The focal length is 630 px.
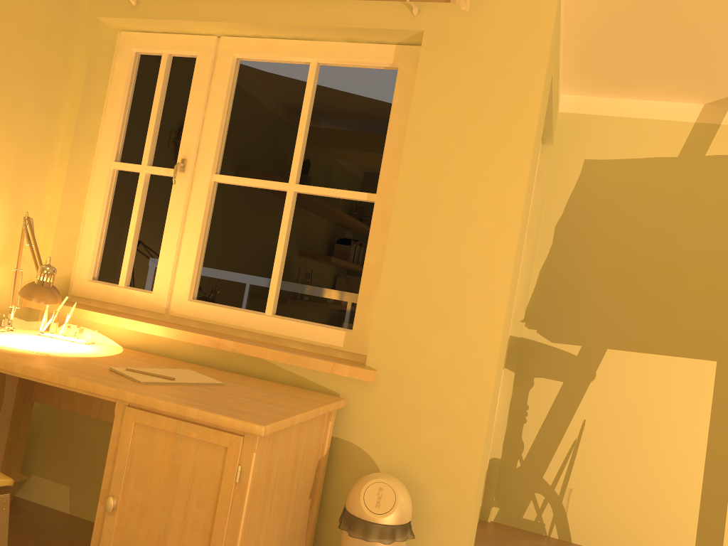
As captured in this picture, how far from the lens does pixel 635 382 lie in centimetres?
331

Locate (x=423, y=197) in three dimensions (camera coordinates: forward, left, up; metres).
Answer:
(2.28, -0.21, 0.27)

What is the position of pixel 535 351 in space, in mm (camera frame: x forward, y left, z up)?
(3465, -944, -432)

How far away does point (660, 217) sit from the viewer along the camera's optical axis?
11.0 feet

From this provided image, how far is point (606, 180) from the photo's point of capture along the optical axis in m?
3.44

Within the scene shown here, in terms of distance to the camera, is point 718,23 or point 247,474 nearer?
point 247,474

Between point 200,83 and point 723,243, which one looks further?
point 723,243

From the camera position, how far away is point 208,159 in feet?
8.84

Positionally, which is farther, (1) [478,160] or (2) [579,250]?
(2) [579,250]

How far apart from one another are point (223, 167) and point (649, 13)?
1.84 m

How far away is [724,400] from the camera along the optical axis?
3.18 m

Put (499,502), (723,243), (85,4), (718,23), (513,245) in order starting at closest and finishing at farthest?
(513,245)
(718,23)
(85,4)
(723,243)
(499,502)

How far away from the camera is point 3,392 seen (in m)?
2.48

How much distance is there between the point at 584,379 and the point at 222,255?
2.02m

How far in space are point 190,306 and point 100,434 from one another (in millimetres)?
628

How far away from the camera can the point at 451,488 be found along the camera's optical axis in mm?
2165

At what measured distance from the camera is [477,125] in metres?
2.25

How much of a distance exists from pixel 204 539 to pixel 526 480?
223 cm

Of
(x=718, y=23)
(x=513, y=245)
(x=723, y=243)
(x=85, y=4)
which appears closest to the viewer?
(x=513, y=245)

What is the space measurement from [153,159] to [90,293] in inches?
25.9

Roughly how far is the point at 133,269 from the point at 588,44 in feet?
7.51

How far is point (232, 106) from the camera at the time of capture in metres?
2.72

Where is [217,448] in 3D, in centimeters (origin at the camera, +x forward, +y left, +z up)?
(168, 39, -47)
